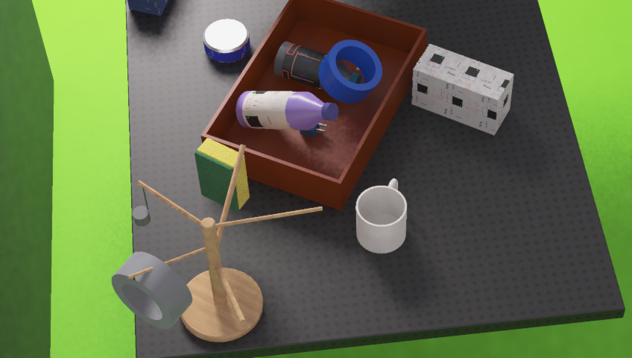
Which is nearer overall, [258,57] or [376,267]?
[376,267]

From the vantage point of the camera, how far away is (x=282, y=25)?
8.329 feet

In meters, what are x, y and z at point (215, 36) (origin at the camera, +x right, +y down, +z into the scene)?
(-0.186, -0.261, 2.553)

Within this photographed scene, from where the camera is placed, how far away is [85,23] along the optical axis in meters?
3.514

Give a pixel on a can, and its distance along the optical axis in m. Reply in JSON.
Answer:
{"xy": [226, 40], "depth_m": 2.546}

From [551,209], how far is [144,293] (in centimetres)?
70.4

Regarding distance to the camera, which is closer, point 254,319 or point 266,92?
point 254,319

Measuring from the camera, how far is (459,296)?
2.235 meters

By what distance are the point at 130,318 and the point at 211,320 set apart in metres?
0.807

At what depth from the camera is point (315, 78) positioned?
2.469 meters

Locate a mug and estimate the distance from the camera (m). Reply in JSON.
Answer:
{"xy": [381, 218], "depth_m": 2.329}

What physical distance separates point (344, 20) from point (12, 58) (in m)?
0.728

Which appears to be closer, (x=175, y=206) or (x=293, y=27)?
(x=175, y=206)

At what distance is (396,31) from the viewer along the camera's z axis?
252.5 centimetres

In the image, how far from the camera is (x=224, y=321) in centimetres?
220.5

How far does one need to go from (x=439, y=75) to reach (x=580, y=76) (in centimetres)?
104.7

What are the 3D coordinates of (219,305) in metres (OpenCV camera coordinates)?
(-0.154, 0.201, 2.215)

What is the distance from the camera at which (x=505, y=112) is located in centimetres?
244.8

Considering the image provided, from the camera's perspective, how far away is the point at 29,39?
3.082 meters
